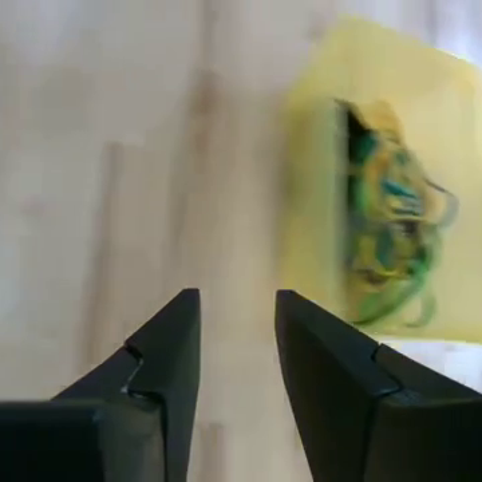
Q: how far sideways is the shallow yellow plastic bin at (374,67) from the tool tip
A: Right by 3.8 inches.
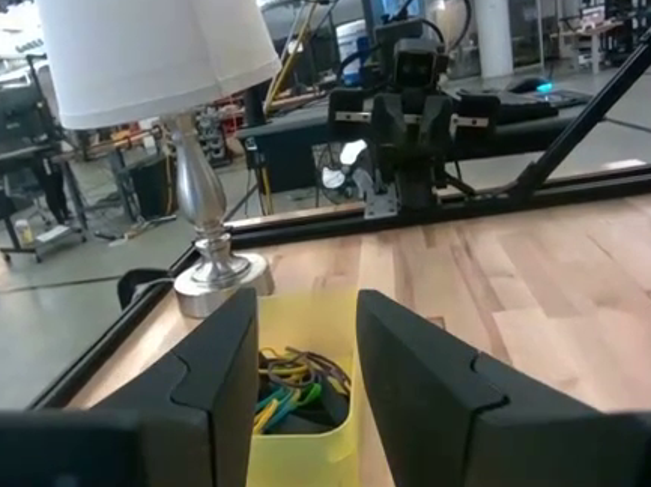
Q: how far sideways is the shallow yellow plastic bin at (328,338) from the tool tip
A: Right by 1.4 inches.
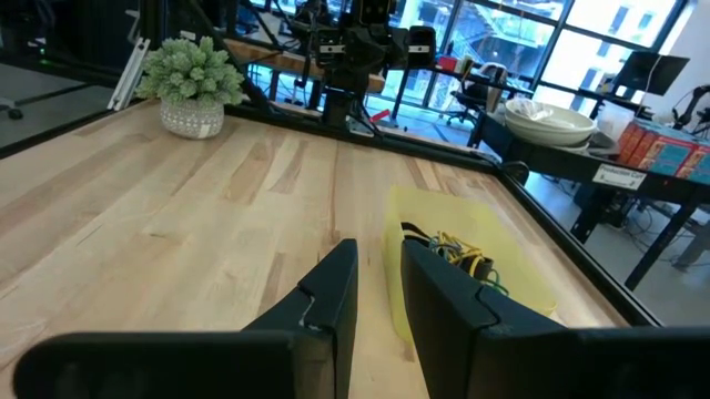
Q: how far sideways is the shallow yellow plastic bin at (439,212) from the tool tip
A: Right by 3.7 inches.
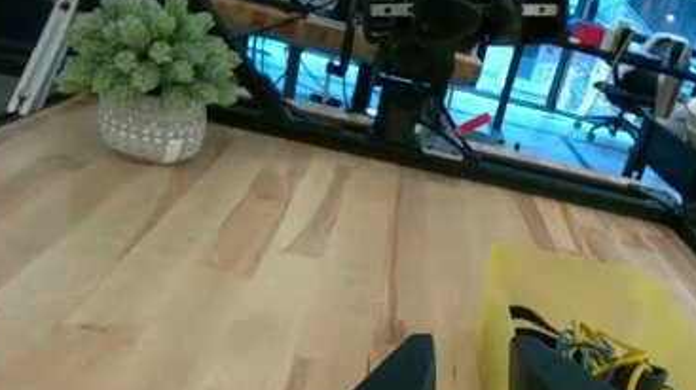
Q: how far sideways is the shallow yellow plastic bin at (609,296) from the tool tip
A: Right by 4.7 inches.
